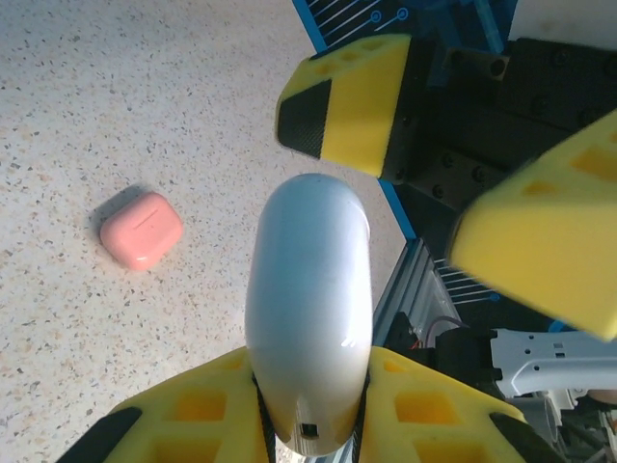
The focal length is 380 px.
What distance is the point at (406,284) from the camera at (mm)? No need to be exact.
648

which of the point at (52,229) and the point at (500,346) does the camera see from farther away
point at (500,346)

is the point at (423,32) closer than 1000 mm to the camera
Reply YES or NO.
YES

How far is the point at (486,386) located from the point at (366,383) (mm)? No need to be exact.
423

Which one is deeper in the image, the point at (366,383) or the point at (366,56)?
point at (366,56)

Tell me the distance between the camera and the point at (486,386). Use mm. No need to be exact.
419

